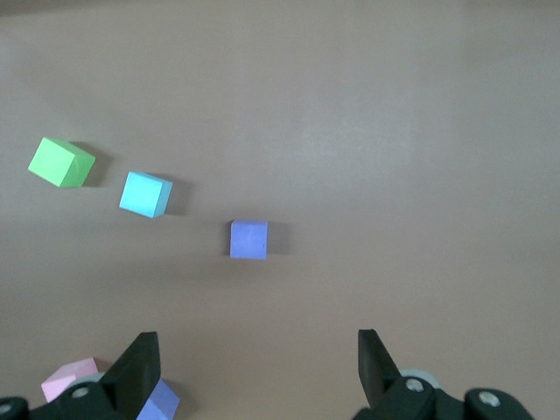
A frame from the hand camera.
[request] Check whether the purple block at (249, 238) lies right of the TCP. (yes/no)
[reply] No
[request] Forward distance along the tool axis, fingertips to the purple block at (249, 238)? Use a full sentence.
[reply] Ignoring sideways offset, the purple block at (249, 238) is ahead of the fingertips along the gripper's axis by 0.402 m.
